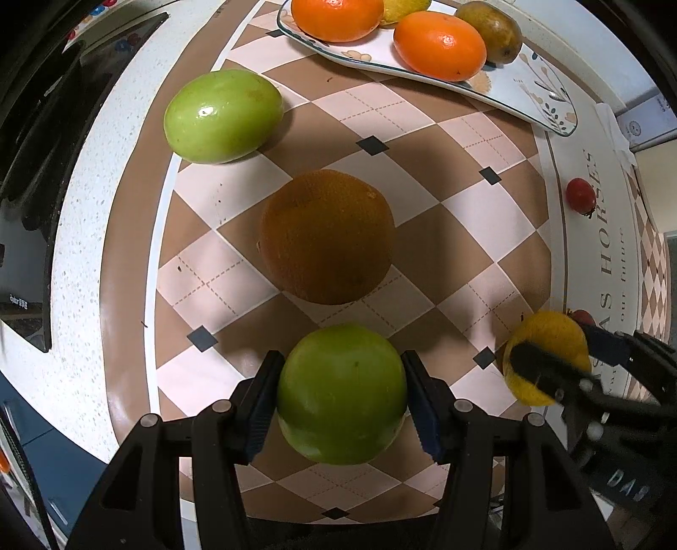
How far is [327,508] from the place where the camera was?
0.424 feet

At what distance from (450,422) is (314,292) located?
65 mm

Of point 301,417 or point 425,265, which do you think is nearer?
point 301,417

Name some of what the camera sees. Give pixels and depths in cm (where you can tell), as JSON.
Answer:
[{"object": "plate", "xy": [538, 97]}, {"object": "brownish fruit", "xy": [491, 30]}, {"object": "checked mat", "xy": [427, 198], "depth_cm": 13.8}, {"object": "brown fruit", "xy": [326, 236], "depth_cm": 8.7}, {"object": "green fruit", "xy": [342, 392], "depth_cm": 7.9}]

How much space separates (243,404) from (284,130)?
14.5 centimetres

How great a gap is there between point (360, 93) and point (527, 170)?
0.448 ft

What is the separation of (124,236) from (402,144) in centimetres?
18.6

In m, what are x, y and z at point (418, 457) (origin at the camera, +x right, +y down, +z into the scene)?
(0.050, 0.109, 0.135)

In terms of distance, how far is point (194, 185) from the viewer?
12.8cm

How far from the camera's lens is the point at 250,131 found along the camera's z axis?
0.105m

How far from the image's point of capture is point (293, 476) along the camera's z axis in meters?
0.128

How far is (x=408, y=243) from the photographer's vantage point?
13.7cm

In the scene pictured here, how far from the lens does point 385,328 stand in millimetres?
135

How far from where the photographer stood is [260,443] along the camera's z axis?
7.1 centimetres

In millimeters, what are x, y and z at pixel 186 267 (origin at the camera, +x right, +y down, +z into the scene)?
(-86, -11, 127)

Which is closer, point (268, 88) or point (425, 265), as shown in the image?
point (268, 88)

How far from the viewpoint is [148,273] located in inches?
4.89

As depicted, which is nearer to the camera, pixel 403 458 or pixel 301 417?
pixel 301 417
